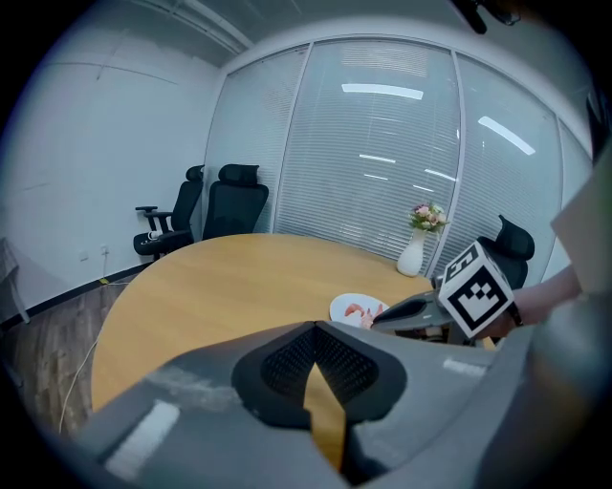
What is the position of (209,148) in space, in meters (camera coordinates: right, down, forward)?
(-1.038, -1.036, 1.175)

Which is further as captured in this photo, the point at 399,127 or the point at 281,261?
the point at 399,127

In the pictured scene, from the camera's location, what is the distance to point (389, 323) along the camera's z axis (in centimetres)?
18.2

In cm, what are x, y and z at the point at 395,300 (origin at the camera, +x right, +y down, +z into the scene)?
(23.3, 14.5, 33.9)

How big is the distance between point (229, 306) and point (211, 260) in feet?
0.663

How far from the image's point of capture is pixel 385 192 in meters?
0.703

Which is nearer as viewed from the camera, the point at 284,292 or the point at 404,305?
the point at 404,305

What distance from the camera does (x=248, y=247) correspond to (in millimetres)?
507

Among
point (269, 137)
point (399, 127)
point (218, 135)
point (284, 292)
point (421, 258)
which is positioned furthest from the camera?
point (218, 135)

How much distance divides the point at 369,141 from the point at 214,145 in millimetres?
1446

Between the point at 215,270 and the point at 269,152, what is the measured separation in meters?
0.951

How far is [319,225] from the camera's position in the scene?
89.9 centimetres

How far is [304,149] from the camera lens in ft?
2.695

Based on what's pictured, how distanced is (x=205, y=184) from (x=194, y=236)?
2.049 feet

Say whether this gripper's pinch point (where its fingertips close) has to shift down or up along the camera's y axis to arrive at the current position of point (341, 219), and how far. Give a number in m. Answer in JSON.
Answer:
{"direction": "up", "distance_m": 0.214}

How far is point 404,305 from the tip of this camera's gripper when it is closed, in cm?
18.4

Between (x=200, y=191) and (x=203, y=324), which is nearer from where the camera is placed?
(x=203, y=324)

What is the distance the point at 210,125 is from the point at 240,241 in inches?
63.80

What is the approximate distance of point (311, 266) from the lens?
45.0 cm

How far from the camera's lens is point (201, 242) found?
46.6 centimetres

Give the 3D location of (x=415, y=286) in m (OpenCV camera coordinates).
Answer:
(0.388, 0.144, 0.443)

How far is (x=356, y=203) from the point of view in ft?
2.564

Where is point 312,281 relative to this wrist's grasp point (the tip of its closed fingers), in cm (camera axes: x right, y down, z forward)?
(0.2, 3.8, 25.9)

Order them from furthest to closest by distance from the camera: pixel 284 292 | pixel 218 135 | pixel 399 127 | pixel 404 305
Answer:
pixel 218 135
pixel 399 127
pixel 284 292
pixel 404 305

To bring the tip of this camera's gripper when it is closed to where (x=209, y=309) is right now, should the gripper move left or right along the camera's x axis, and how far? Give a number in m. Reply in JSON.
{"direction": "left", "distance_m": 0.176}

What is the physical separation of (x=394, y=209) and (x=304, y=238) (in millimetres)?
521

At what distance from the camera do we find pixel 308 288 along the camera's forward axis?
1.092ft
